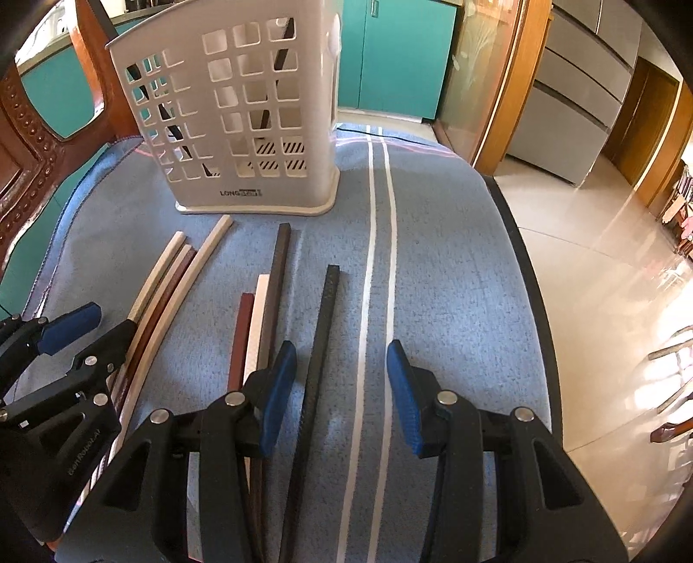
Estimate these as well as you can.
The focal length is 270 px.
- Guess how far point (252, 409) is from the lens. Report lengths in centimetres. Number only.
= 7.4
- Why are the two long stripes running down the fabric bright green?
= They aren't green; they're white.
- what depth is point (325, 177) at
Report lengths in centimetres. Number only.
= 16.2
- What is the direct line distance between the spot at (163, 282) and the holder at (243, 121)? Report lengths in centimetres. Number only.
= 10.7
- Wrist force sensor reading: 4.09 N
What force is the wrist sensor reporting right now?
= 4.09 N
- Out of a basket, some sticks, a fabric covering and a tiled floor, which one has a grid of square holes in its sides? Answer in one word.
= Basket
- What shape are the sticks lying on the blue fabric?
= They are long, thin and straight, like slim rods.
- What's the camera depth reading for the black chopstick at (323, 329)? Report lengths in centimetres. Number only.
= 12.9
